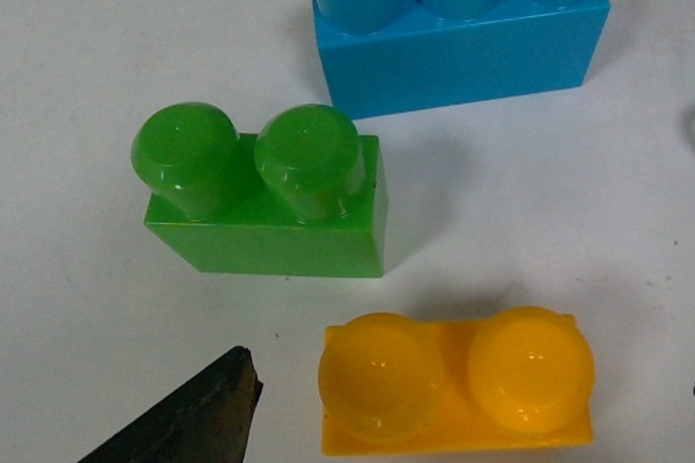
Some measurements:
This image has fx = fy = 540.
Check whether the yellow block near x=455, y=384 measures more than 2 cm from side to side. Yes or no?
yes
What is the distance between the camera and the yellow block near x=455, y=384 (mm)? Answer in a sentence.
From the viewpoint of this photo, the yellow block near x=455, y=384 is 123 mm away.
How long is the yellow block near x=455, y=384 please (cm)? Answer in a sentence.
End to end, the yellow block near x=455, y=384 spans about 5.7 cm.
